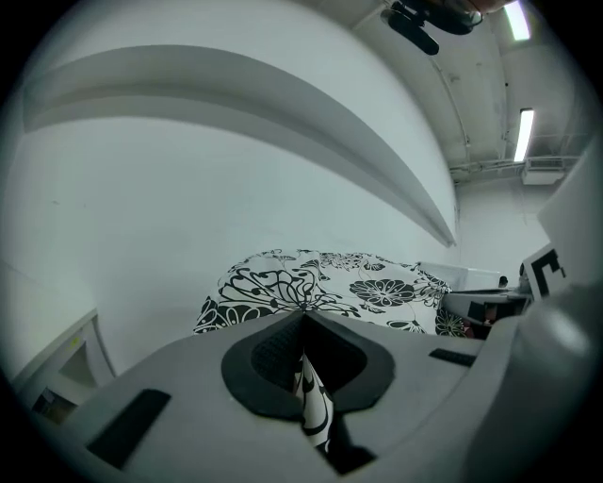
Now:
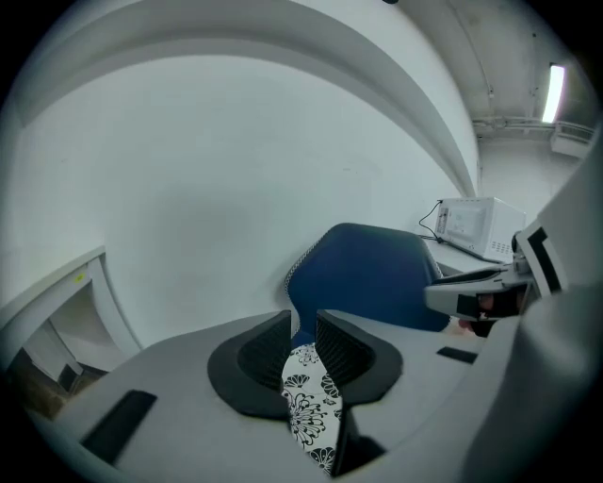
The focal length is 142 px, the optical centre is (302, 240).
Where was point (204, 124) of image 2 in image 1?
out of view
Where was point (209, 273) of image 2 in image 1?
[217, 128]
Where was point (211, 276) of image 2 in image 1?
[218, 134]
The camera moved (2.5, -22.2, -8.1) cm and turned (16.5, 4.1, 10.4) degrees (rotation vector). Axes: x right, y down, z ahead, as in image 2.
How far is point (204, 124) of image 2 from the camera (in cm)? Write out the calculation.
Match in image 1: out of view, so can't triangulate
Depth ≈ 26.0 cm
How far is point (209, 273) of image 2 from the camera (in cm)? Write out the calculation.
Match in image 1: (217, 128)
Lens distortion: too large to triangulate
Depth ≈ 35.4 cm
